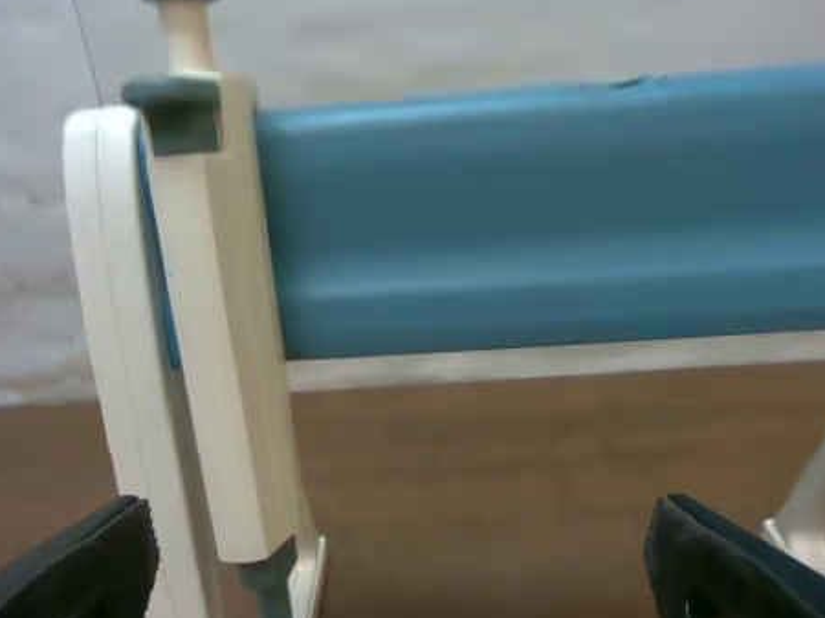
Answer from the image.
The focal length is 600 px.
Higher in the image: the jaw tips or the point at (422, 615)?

In the image, the jaw tips appear higher than the point at (422, 615).

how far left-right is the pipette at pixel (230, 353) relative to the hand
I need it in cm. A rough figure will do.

To be in line with the pipette at pixel (230, 353), the fingertips should slide 4 cm left.

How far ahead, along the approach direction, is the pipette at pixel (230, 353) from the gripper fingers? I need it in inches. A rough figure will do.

The approach depth from the fingertips to the pipette at pixel (230, 353) is about 2 in.

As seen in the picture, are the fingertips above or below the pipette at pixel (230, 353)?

The fingertips appear below the pipette at pixel (230, 353) in the picture.

